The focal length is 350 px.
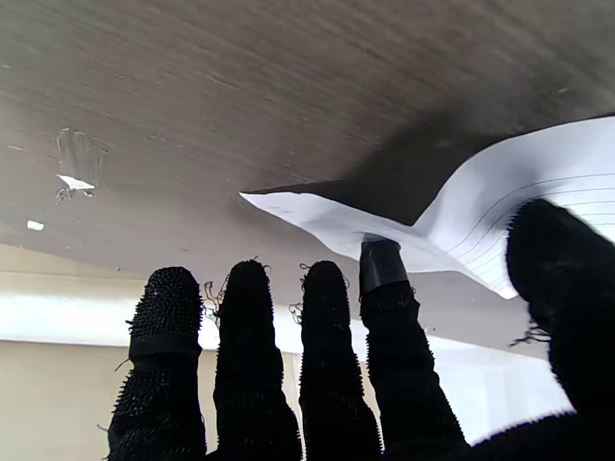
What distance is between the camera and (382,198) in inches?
4.32

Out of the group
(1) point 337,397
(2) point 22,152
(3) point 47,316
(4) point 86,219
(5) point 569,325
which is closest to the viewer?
(5) point 569,325

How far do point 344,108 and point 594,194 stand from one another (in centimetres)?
6.8

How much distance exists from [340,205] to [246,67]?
5.8 centimetres

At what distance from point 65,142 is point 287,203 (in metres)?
0.073

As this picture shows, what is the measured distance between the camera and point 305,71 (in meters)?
0.066

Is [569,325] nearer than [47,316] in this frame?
Yes

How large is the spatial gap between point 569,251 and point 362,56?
5.0 centimetres

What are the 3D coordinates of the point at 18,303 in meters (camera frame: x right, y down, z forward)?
(-0.307, 0.078, 0.396)

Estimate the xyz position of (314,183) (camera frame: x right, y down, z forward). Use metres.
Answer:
(0.002, -0.015, 0.110)

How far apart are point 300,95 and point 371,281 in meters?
0.062

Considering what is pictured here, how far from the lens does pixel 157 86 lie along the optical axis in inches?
3.15

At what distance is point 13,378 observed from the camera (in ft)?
1.300

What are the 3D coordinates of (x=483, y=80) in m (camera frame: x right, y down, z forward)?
(0.031, -0.026, 0.059)

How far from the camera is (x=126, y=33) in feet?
0.221

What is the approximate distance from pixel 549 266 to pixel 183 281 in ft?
0.295

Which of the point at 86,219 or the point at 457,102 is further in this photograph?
the point at 86,219

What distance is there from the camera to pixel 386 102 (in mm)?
69

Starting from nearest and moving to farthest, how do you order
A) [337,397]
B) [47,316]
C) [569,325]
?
[569,325]
[337,397]
[47,316]

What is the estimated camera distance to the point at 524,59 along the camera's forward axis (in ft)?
0.173

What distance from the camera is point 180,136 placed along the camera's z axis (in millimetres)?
99

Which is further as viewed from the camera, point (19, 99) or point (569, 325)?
point (19, 99)

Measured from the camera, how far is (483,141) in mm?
74
